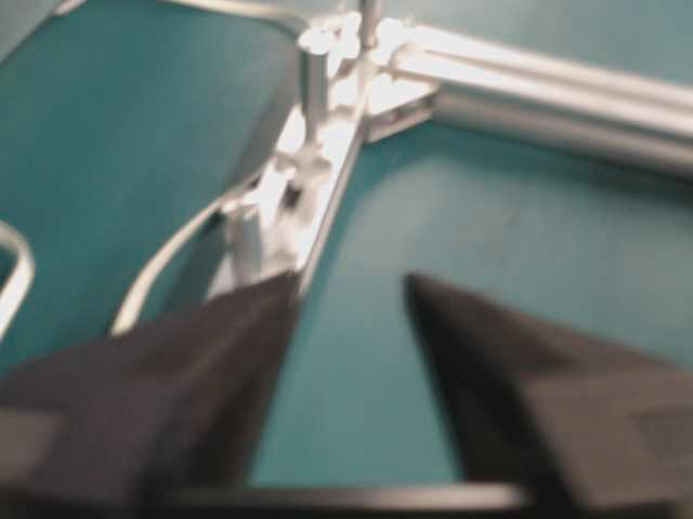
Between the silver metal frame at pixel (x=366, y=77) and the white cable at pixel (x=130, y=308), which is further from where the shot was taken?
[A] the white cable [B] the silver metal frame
[B] the silver metal frame
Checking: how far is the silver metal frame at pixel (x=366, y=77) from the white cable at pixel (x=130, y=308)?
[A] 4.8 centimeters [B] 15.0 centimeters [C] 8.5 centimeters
[B] 15.0 centimeters
